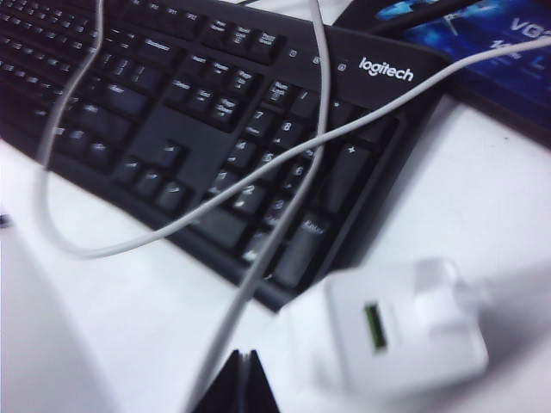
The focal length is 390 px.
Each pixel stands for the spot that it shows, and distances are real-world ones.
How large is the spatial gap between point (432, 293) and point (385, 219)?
8.5 centimetres

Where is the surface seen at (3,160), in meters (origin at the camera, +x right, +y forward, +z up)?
(-0.229, 0.324, 0.037)

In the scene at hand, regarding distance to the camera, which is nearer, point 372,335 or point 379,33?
point 372,335

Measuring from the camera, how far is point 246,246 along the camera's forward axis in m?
0.191

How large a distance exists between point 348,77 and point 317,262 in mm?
97

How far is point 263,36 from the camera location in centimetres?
22.9

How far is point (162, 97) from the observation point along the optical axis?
0.807 ft

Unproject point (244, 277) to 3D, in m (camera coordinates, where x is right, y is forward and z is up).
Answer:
(-0.018, 0.190, -0.035)

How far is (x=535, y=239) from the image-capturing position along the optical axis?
16.8 cm

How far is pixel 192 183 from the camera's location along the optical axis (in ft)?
0.710

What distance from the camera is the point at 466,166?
190 millimetres

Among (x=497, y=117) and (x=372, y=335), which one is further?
(x=497, y=117)

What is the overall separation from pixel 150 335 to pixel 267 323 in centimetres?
7.0

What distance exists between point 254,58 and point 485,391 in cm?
19.9

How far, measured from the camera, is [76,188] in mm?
281

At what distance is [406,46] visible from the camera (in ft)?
0.642

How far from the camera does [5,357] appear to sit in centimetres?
24.2

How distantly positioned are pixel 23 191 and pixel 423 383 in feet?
1.013

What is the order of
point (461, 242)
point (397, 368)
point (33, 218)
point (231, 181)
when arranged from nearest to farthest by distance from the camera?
point (397, 368)
point (461, 242)
point (231, 181)
point (33, 218)

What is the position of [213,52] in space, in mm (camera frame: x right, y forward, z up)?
(-42, 243, 94)

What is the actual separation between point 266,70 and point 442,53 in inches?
3.66

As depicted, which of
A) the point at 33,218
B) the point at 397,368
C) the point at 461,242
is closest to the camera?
the point at 397,368
